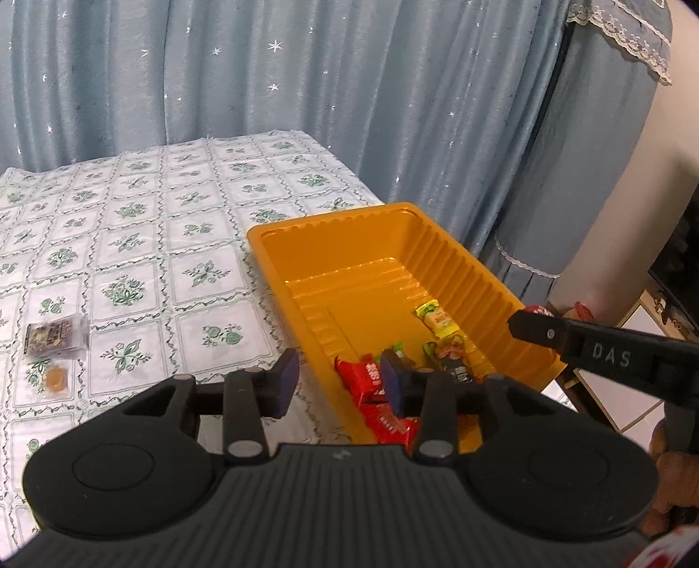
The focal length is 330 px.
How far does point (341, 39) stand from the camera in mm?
688

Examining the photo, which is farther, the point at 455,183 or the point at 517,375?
the point at 455,183

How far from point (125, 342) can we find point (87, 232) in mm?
222

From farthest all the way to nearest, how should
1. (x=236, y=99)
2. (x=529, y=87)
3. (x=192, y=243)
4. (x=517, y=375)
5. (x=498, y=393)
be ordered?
(x=529, y=87) > (x=236, y=99) > (x=192, y=243) > (x=517, y=375) > (x=498, y=393)

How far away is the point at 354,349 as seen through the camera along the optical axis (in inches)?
12.04

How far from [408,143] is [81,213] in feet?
2.739

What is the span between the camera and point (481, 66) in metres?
0.890

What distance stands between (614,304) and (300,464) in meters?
1.687

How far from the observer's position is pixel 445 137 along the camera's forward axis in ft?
3.554

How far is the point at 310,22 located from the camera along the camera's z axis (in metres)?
0.565

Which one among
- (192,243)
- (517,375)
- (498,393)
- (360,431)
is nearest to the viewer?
(498,393)

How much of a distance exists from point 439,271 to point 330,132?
2.184 feet

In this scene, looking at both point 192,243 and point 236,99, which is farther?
point 236,99

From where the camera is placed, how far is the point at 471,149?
1.107 metres

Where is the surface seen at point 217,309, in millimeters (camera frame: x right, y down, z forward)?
(-125, 33, 315)

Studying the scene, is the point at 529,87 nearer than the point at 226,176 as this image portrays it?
No

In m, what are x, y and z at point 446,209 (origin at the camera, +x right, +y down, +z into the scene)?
(0.437, -0.274, 1.282)

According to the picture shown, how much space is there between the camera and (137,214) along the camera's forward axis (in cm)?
40.7

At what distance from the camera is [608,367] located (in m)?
0.096

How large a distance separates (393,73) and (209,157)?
559 millimetres

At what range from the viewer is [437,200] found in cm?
126.9

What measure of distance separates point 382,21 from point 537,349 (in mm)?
855

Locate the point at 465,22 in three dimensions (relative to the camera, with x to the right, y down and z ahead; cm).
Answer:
(38.8, -79.3, 73.4)
